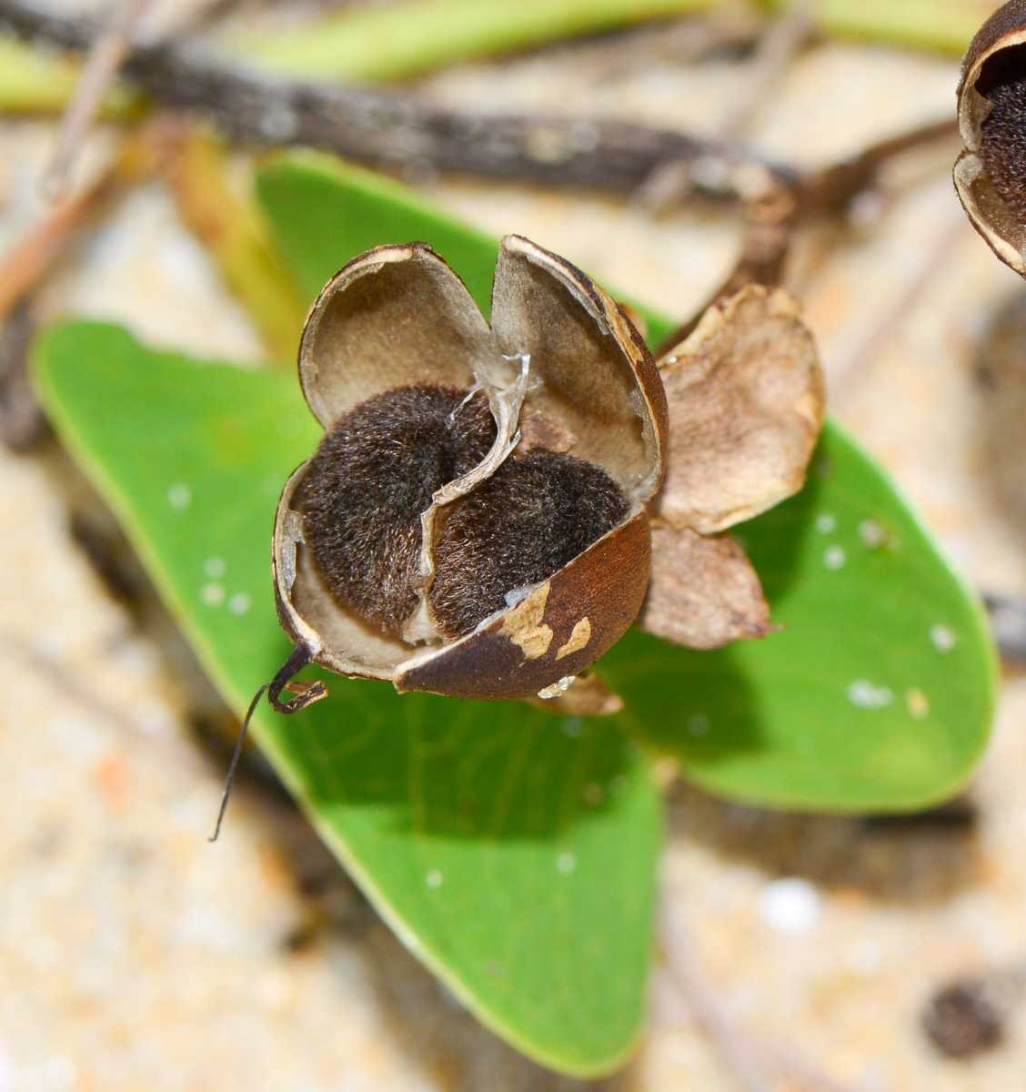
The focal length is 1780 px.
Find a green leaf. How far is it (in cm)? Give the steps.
Position in the image: (367, 754)
Edge pixels: (62, 328), (635, 1038)
Apparent size = sqrt((635 - 62)^2 + (1038 - 328)^2) = 912 px
Real size ≈ 4.7 cm
Depth = focal length * real size / apparent size = 1780 * 4.7 / 912 = 9.2 cm
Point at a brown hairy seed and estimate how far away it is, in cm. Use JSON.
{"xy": [387, 490], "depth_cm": 6.9}
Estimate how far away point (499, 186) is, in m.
0.125
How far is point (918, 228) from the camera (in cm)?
12.0
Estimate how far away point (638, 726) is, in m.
0.099
